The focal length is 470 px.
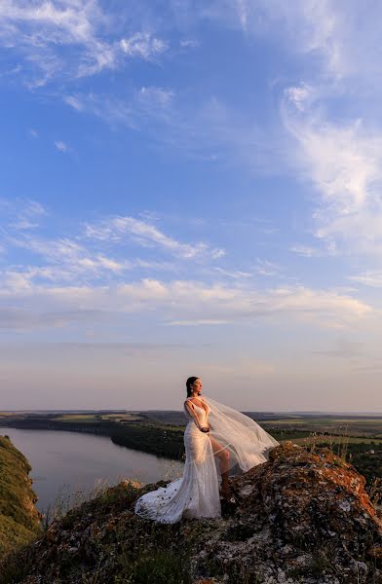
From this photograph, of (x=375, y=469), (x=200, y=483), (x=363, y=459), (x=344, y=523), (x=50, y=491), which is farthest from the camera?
(x=50, y=491)

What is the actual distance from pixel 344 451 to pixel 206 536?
143 inches

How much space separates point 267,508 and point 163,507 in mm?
2107

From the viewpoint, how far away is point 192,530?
26.9 feet

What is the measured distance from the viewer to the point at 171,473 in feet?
39.9

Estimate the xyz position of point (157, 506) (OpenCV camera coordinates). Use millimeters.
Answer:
(-648, 4142, 9109)

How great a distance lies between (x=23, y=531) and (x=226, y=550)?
20.5 meters

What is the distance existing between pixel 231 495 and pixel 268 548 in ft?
5.85

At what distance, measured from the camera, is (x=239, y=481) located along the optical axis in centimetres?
970

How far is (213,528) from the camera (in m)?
8.28

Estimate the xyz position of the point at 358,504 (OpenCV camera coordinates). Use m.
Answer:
(2.72, 3.46, 7.68)

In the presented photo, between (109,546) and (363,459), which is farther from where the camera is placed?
(363,459)

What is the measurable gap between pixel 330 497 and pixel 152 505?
3436mm

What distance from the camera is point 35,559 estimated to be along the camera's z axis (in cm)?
923

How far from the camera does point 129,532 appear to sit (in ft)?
28.0

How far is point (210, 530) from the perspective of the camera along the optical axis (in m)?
8.20

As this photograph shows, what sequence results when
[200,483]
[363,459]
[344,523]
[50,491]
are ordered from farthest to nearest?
[50,491] → [363,459] → [200,483] → [344,523]

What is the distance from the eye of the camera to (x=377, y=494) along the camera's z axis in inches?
365

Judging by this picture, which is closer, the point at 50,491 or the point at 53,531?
the point at 53,531

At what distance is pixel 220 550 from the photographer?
7.51 m

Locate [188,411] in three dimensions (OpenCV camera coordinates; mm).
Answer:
(-48, 2333, 9234)

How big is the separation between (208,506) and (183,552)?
1268 mm

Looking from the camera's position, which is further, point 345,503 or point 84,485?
point 84,485
